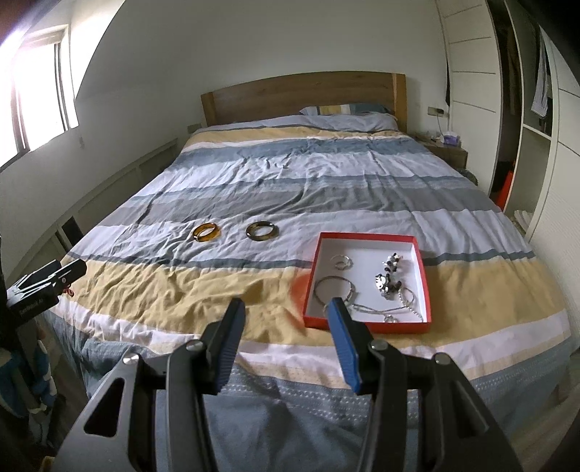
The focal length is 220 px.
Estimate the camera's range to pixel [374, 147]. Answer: 41.4 inches
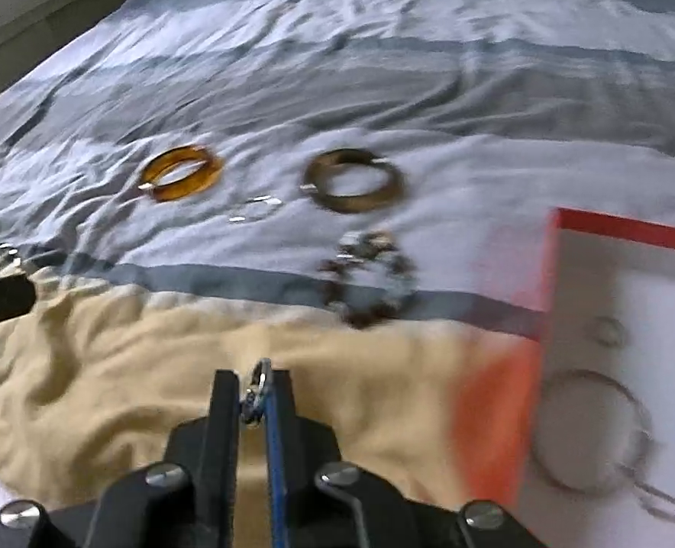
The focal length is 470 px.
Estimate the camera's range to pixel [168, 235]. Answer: 13.9 inches
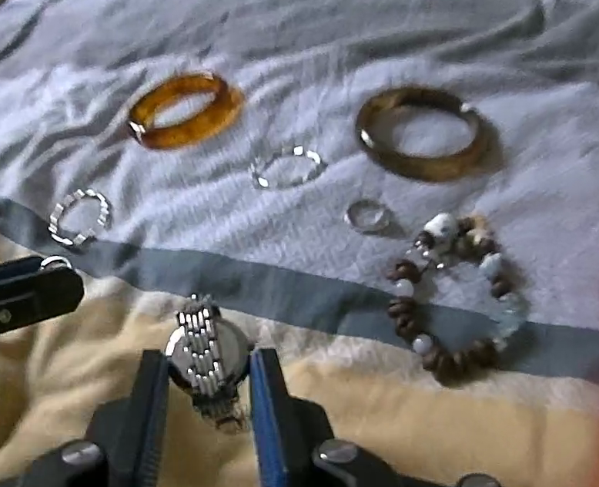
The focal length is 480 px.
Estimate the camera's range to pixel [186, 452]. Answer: 6.2 inches
